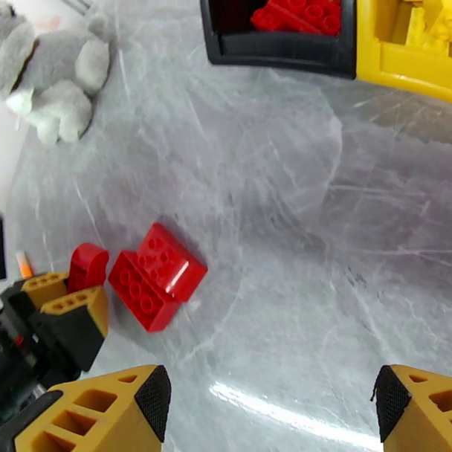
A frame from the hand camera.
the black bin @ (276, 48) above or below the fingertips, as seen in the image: above
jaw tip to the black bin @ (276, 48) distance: 0.20 m
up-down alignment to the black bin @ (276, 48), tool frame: up: 0.11 m
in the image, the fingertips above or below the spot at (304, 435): above
